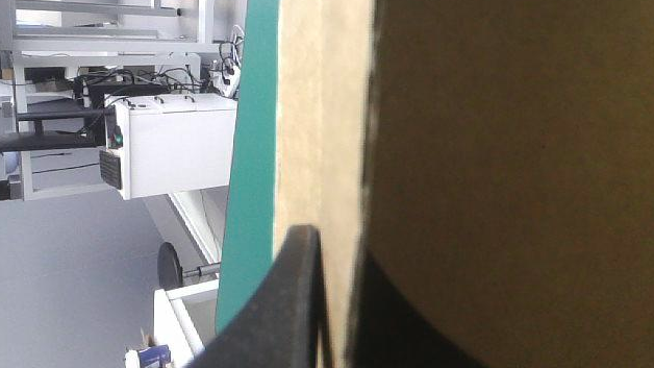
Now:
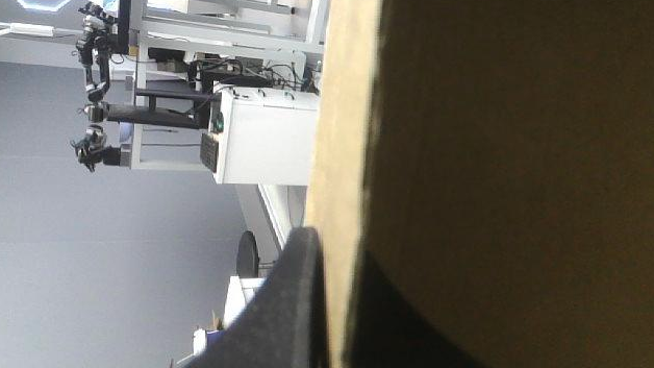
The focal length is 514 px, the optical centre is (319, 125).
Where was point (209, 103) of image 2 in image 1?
[103, 118]
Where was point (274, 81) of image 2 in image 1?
[170, 86]
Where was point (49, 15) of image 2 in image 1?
out of view
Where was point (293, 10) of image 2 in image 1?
[179, 12]
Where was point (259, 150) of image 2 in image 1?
[166, 159]
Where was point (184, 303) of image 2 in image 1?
[107, 331]
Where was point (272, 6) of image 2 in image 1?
[156, 10]
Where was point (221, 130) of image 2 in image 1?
[120, 145]
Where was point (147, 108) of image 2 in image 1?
[33, 133]
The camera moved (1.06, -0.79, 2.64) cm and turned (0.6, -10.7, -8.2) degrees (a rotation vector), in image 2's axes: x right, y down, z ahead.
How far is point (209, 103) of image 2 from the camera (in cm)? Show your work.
In image 1: (103, 118)
Lens distortion: small
With the camera's turn undone = (103, 118) rotated by (-0.6, 10.7, 8.2) degrees = (211, 101)
Shift in x = 211 - 209 = 2 px, too small to triangulate
Depth by eye: about 271.7 cm
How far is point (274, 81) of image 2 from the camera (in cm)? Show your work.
In image 1: (170, 86)
Lens distortion: small
With the camera's turn undone = (170, 86) rotated by (-0.6, 10.7, 8.2) degrees = (276, 79)
Shift in x = 276 - 274 = 2 px, too small to triangulate
Depth by eye: about 301.4 cm
